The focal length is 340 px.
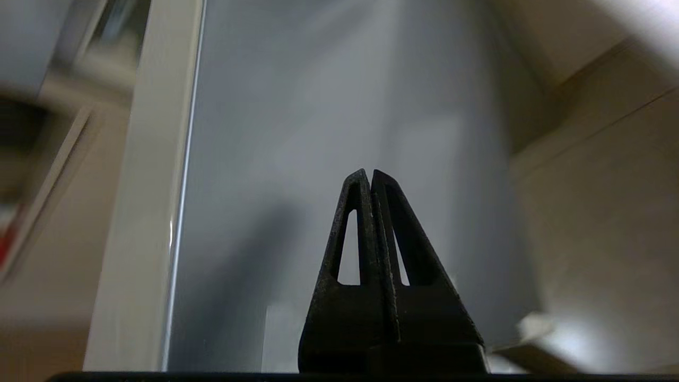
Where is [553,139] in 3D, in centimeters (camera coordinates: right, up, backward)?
(69.1, 16.9, -112.0)

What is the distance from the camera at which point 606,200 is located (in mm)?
985

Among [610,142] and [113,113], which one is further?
[610,142]

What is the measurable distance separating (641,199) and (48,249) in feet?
5.710

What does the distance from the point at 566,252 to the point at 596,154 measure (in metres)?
0.309

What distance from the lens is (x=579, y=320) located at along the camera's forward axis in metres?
0.949

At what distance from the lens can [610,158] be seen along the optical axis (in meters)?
1.001

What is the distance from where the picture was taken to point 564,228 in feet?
3.416

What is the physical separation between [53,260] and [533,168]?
1.610 meters

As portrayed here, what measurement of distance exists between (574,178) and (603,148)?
0.376 ft

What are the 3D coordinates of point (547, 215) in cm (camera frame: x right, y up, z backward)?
(64.9, -7.7, -108.2)

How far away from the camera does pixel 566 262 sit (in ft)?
3.336

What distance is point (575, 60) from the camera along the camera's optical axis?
985mm

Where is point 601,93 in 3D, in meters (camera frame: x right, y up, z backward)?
(0.799, 0.299, -1.051)

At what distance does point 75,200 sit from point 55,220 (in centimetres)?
11.9

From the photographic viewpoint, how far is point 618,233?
3.117 ft

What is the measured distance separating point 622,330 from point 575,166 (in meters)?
0.473

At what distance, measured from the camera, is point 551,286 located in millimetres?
1020

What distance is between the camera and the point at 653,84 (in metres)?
0.969

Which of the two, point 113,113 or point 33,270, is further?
point 33,270
